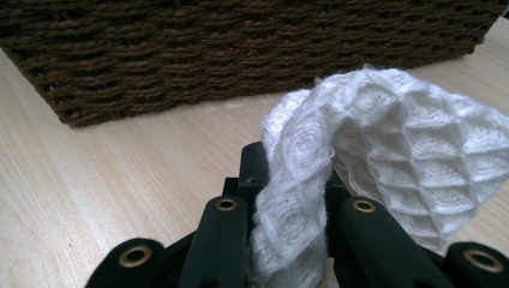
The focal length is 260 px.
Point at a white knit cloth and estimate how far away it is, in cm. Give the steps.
Pixel: (415, 139)
Opposite edges: (270, 176), (500, 184)
Size in the image = √((500 − 270)² + (184 − 176)²) = 230 px
Real size ≈ 7.2 cm
Distance = focal length × real size ÷ size in the image = 260 × 7.2 ÷ 230 = 8.1 cm
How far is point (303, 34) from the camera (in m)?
0.19
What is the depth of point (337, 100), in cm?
7.4
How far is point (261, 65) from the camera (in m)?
0.20
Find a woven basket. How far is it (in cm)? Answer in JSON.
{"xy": [119, 59], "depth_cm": 16.4}
